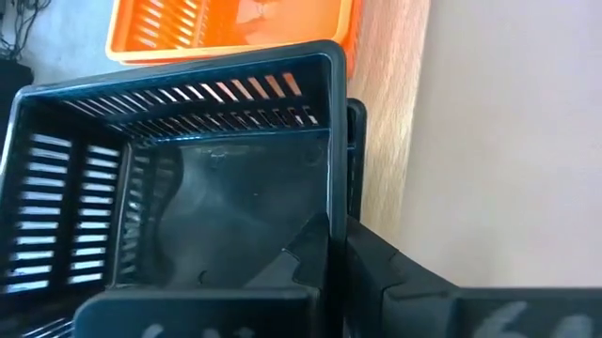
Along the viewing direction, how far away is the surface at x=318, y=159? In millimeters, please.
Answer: 154
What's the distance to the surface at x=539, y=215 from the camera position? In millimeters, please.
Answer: 192
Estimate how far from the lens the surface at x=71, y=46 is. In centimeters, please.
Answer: 184.8
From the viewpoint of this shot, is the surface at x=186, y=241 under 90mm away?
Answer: No
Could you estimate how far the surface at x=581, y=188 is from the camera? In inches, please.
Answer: 7.3
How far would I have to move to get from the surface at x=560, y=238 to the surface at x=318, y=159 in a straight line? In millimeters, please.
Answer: 162
